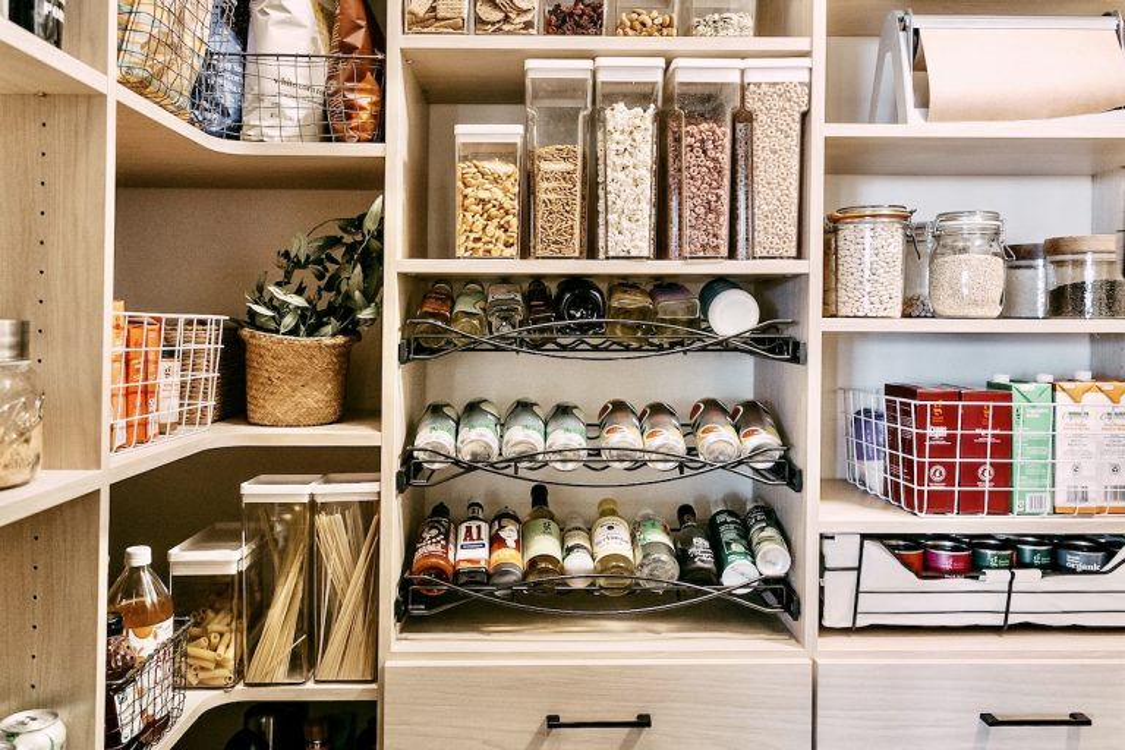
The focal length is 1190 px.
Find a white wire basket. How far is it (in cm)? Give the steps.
Location: (161, 375)
Edges: (134, 447), (186, 315)
Apparent size = √((186 − 134)² + (447 − 315)²) = 142 px
Physical size ≈ 19.6 cm
Distance = focal length × physical size ÷ apparent size = 1190 × 19.6 ÷ 142 = 164.3 cm
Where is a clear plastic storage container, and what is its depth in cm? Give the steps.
Location: (280, 577)
Edges: (279, 475), (280, 683)
Apparent size = √((280 − 279)² + (683 − 475)²) = 208 px
Physical size ≈ 31.4 cm
Distance = focal length × physical size ÷ apparent size = 1190 × 31.4 ÷ 208 = 179.6 cm
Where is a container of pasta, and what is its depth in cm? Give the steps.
Location: (214, 602)
Edges: (213, 525), (216, 686)
Apparent size = √((216 − 213)² + (686 − 525)²) = 161 px
Physical size ≈ 24.0 cm
Distance = focal length × physical size ÷ apparent size = 1190 × 24.0 ÷ 161 = 177.4 cm
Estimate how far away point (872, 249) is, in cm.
183.7
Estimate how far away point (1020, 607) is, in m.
1.852
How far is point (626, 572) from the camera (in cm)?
186.3
